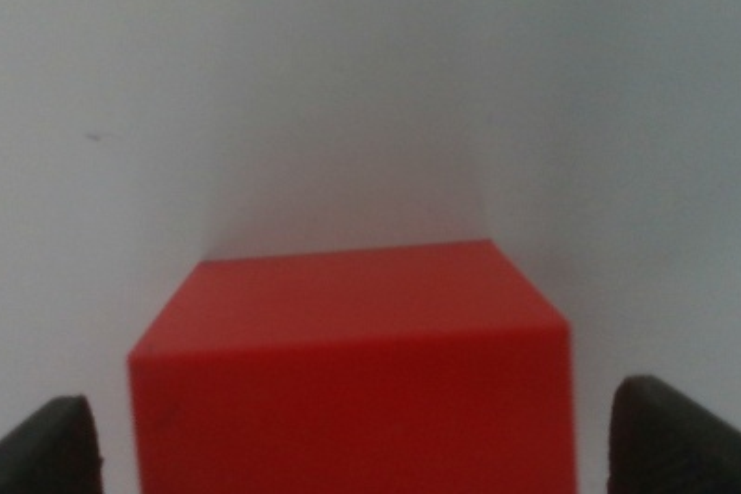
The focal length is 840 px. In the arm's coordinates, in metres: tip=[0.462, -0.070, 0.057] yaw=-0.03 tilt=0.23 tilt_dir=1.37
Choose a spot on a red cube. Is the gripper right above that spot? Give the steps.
Red cube: at (353, 405)
Spot straight below the gripper: (361, 457)
Gap right in the image ≈ -0.002 m
Gap up in the image ≈ 0.015 m
Image right, in the arm's axes = (cos(yaw), sin(yaw)) = (cos(-0.03), sin(-0.03)) = (1.000, -0.030)
Image up, in the arm's axes = (-sin(yaw), cos(yaw)) = (0.030, 1.000)
Move = gap right × image right + gap up × image up = -0.002 × (1.000, -0.030) + 0.015 × (0.030, 1.000) = (-0.002, 0.015) m
Goal = tip + move = (0.462, -0.070) + (-0.002, 0.015) = (0.460, -0.055) m
Distance to move = √((-0.002)² + 0.015²) = 0.015 m
Lined up (within 0.02 m)? 0.015 < 0.02, so yes
